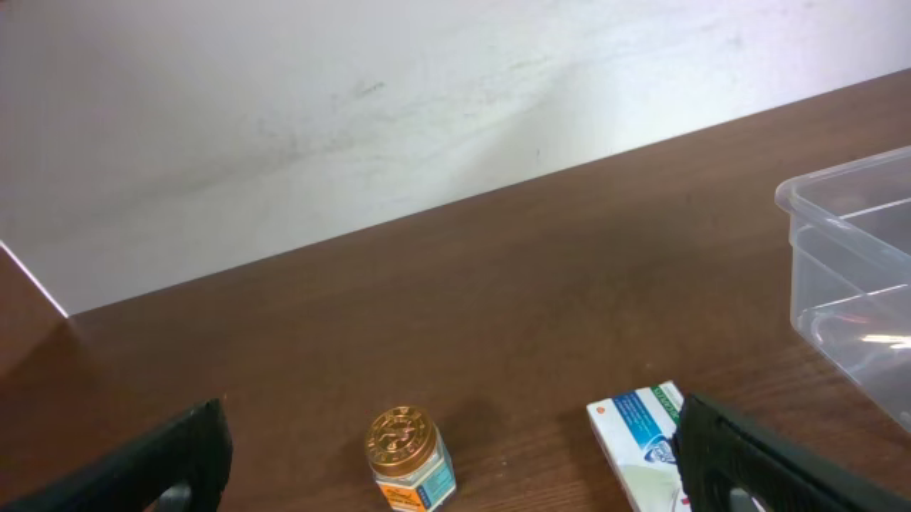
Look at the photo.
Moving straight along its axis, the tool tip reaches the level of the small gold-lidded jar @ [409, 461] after 4 inches.
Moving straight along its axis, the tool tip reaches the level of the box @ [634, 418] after 4 inches.
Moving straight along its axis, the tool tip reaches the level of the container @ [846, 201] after 7 inches.
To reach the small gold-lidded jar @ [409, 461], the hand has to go left.
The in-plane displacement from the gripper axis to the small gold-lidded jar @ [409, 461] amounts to 1 inch left and 5 inches down.
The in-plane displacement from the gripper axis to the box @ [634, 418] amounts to 4 inches right and 4 inches down.
